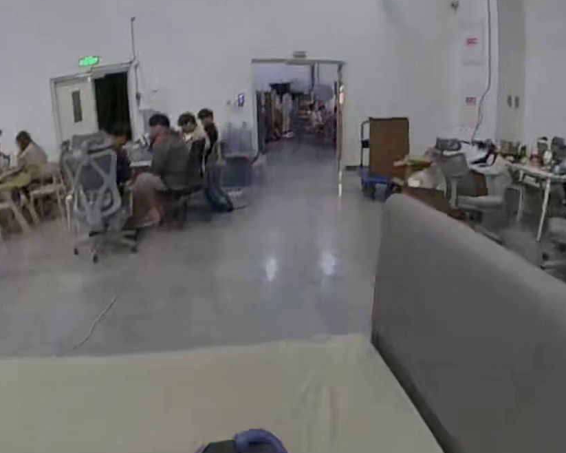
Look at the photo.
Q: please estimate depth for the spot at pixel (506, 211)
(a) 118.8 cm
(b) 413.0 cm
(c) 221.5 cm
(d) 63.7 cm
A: b
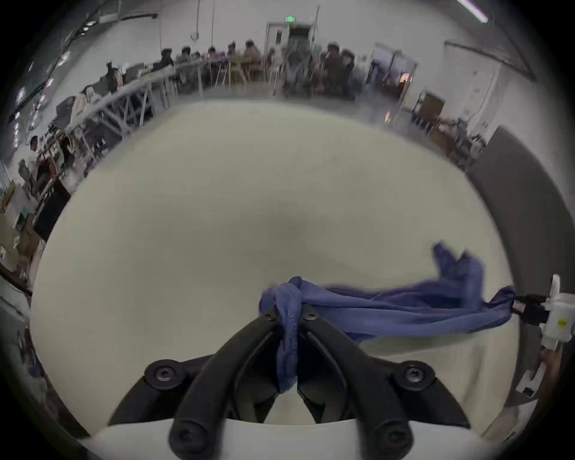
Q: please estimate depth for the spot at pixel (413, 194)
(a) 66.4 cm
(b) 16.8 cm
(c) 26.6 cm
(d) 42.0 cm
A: d
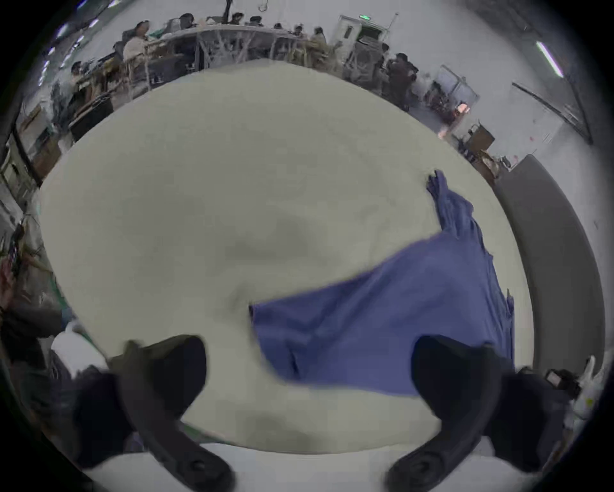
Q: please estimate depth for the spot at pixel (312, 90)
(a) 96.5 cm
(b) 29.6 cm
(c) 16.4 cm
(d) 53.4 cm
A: d
